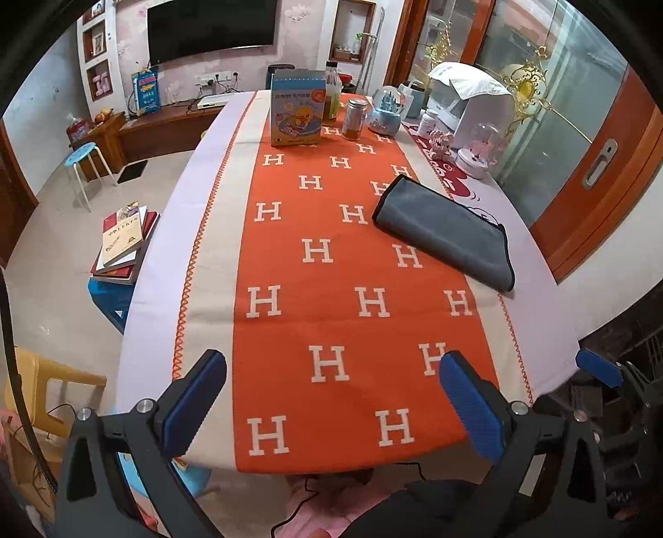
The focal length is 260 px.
What's the range from the camera to the spot at <271, 325>?
Answer:
0.318 meters or so.
Estimate how far from the lens the orange runner near <332, 290> is.
Answer:
Roughly 0.358 meters from the viewpoint.
closest to cam between the spot at <184, 181> and the spot at <384, 117>?
Answer:
The spot at <184, 181> is nearer.
What is the true 3D distance from the spot at <384, 117> to the orange runner near <332, 290>?
Answer:
Approximately 0.561 meters.
Checking: how far is the spot at <230, 91> from my camera right now?
Answer:
Approximately 1.638 meters.
does the camera sit more than 0.31 meters from the spot at <249, 155>
Answer:
yes
